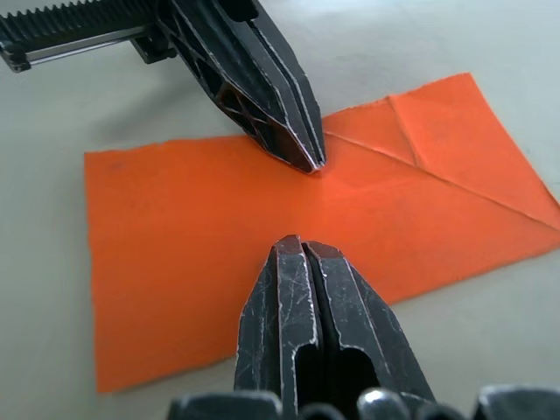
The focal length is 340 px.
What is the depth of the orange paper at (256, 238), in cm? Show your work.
Physical size: about 15.2 cm
Edge pixels: (92, 273), (539, 180)
Size in the image = sqrt((539 - 92)^2 + (273 - 180)^2) = 457 px
Depth = focal length * physical size / size in the image = 340 * 15.2 / 457 = 11.3 cm
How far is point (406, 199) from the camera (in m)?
0.116
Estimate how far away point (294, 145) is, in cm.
11.1
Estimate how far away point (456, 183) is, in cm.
11.9
